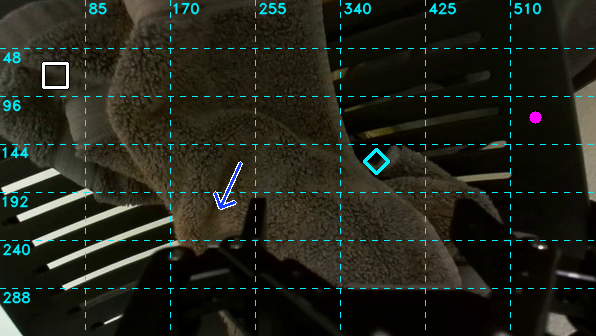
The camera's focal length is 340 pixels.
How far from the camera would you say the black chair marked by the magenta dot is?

20.9 centimetres

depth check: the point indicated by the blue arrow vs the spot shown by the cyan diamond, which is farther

the spot shown by the cyan diamond

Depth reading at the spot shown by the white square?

21.5 centimetres

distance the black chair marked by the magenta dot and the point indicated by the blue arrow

20.1 centimetres

